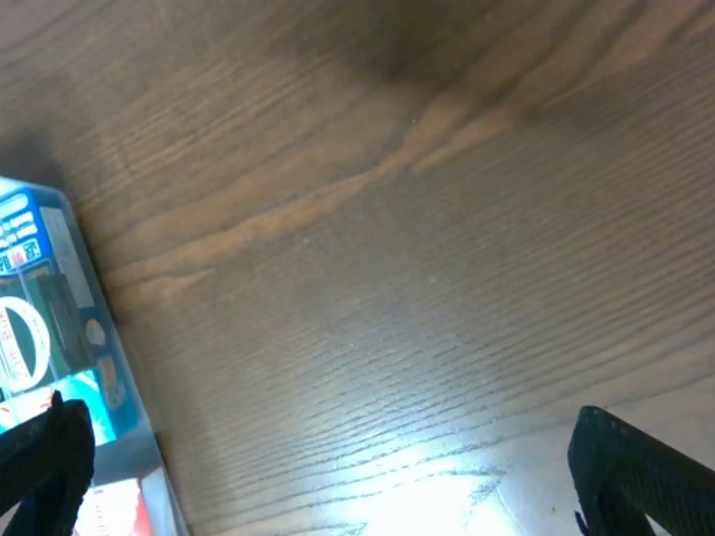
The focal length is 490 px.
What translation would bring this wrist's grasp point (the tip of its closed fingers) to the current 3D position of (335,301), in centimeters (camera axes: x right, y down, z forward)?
(-0.8, -1.4, 19.9)

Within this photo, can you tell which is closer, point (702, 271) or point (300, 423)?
point (702, 271)

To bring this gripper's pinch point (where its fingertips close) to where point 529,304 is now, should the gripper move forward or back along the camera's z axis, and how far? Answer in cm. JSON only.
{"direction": "forward", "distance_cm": 18.0}

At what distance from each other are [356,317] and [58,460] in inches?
8.56

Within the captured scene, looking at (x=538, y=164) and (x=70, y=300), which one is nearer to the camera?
(x=538, y=164)

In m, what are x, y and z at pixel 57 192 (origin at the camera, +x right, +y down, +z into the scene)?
(-0.203, -0.051, 0.313)

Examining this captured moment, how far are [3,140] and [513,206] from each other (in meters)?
0.352

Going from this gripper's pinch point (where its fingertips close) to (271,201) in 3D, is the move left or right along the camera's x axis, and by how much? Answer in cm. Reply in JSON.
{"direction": "left", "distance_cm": 4.8}

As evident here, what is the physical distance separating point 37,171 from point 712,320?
427mm

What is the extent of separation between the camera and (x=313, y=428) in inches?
11.81

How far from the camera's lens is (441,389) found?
0.285 m

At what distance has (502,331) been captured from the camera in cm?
27.8

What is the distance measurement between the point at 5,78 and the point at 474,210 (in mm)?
340

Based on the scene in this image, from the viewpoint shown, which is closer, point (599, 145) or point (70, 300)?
point (599, 145)

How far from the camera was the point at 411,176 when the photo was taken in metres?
0.283

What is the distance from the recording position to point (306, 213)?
0.295 metres

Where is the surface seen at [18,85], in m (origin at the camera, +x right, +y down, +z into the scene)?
(-0.242, -0.131, 0.329)

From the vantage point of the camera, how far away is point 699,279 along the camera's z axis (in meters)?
0.259

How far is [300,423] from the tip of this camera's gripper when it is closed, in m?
0.218

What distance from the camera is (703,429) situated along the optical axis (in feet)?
0.858

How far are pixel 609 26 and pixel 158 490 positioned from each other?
392mm

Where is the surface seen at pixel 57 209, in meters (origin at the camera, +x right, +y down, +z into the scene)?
(-0.198, -0.039, 0.306)

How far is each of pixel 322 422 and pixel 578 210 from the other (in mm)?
192

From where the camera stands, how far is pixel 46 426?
7.8cm

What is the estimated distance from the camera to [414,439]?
11.39 inches
